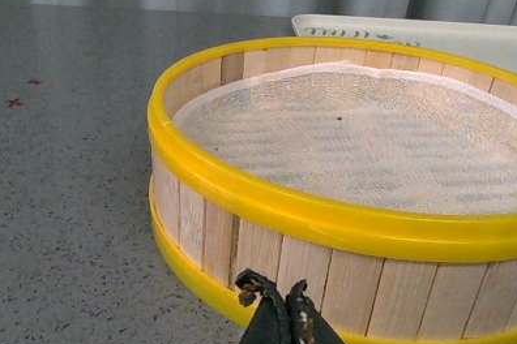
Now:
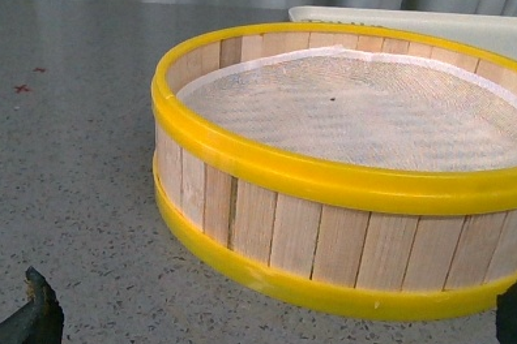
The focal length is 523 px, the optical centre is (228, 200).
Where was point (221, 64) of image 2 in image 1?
[222, 81]
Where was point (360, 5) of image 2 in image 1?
[366, 13]
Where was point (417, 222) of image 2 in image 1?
[435, 269]
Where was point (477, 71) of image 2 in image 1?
[491, 90]
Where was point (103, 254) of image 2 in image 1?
[95, 291]
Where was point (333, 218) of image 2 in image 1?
[344, 263]
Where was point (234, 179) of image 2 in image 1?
[235, 217]
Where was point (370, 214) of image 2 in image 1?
[384, 260]
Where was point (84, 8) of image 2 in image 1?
[82, 15]
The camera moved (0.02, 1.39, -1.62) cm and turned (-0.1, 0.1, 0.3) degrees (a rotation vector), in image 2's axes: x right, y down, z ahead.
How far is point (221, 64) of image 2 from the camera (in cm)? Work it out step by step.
Match in image 1: (222, 81)
Lens distortion: small
Corrected for the turn = (222, 81) rotated by (0.1, -0.1, -0.3) degrees = (220, 80)
Parallax in y = 80 - 64 = 16 px
Pixels from centre = 80 - 200 = -120 px
Depth = (focal length · move down - pixels from centre · move ahead) / parallax = (523 · 1.39 - (-120) · (-1.62)) / 16 = (726.97 - 194.4) / 16 = 532.57 / 16 = 33.3 cm
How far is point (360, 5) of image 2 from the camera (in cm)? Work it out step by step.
Match in image 1: (366, 13)
Lens distortion: small
Corrected for the turn = (366, 13) rotated by (0.1, -0.1, -0.3) degrees = (364, 11)
Parallax in y = 11 - 5 = 6 px, too small to triangulate
Depth ≈ 71.3 cm
